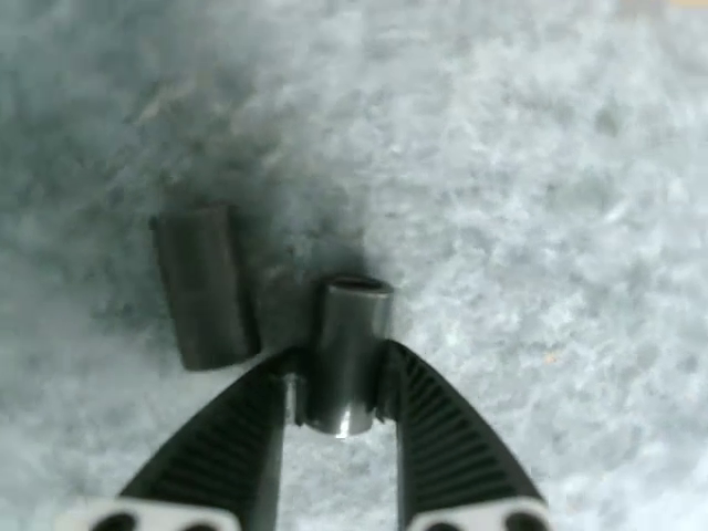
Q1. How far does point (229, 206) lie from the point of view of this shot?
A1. roughly 113 mm

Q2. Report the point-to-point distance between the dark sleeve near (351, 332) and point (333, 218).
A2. roughly 29 mm

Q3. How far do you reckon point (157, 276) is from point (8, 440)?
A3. roughly 54 mm

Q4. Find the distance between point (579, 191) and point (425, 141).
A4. roughly 40 mm

